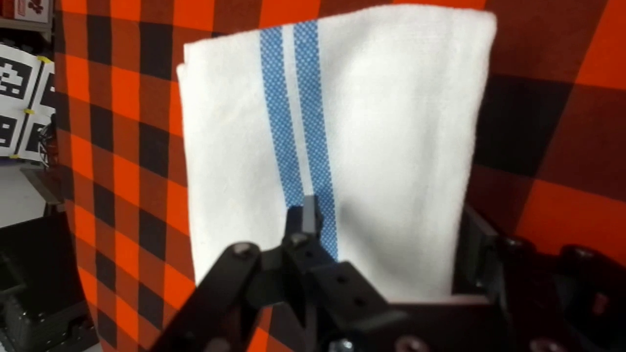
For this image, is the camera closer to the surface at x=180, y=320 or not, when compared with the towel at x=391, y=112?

yes

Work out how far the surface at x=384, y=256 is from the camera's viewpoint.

Roughly 16.0 cm from the viewpoint.

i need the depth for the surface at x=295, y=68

I'd say 14.9 cm.

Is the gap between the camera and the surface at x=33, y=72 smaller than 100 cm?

no

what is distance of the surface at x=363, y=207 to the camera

It's roughly 15.7 cm from the lens.

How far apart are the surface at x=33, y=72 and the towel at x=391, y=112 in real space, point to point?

Estimated: 185.2 cm.

